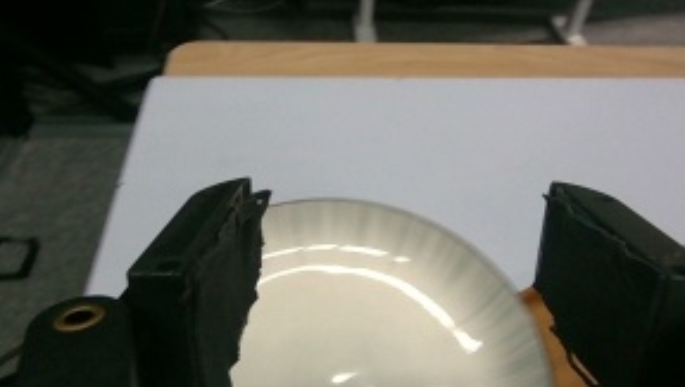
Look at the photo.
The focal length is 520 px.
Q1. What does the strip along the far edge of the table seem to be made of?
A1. It seems to be made of light-coloured wood or a wood-look laminate.

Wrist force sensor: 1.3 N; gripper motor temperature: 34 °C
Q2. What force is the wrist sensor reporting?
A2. 1.3 N

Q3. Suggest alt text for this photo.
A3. A shiny round plate sits on a pale tabletop between two worn black gripper fingers.

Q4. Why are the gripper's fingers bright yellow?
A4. They aren't; they're black.

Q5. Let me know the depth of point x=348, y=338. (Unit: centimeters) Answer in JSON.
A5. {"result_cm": 24.8}

